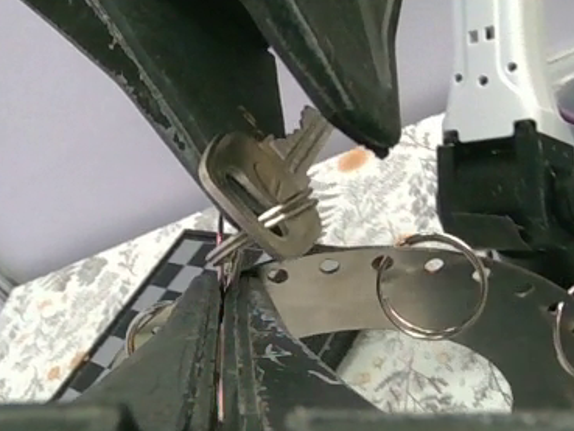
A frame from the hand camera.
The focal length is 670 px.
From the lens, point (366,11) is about 5.1 in away.
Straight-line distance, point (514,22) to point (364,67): 13.3 in.
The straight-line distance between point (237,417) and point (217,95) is 2.8 in.
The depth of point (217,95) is 5.0 in.
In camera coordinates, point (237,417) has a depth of 3.0 in.
